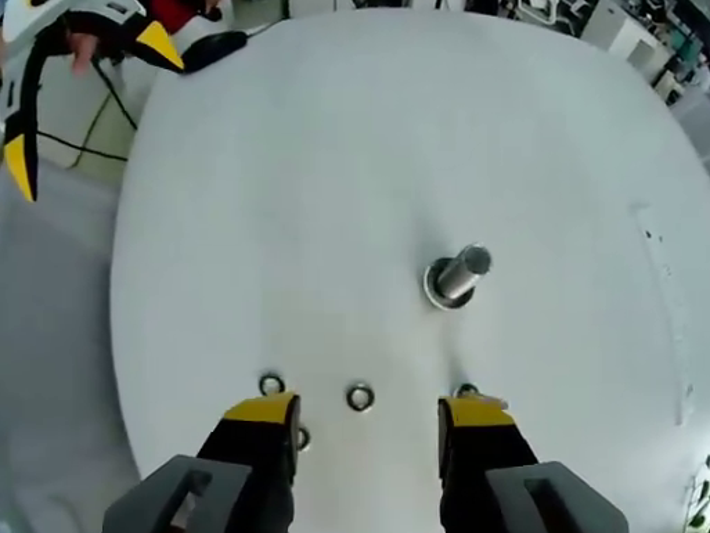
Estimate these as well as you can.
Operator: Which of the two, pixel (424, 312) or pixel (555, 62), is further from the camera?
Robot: pixel (555, 62)
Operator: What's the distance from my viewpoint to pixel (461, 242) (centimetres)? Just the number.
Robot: 21.4
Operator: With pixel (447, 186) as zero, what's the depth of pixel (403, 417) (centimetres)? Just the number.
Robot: -5.5
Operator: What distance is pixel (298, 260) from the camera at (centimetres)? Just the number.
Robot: 21.1
